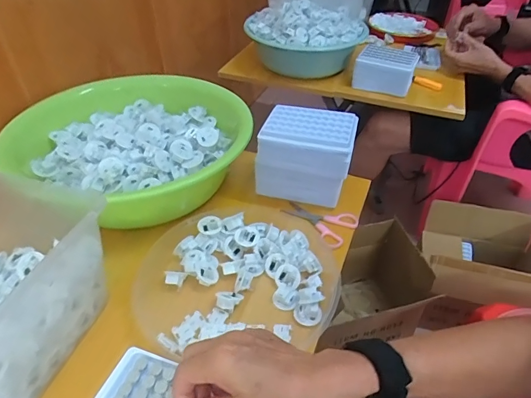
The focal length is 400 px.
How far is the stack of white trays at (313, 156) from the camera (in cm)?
60.7
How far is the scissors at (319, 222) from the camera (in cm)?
59.6
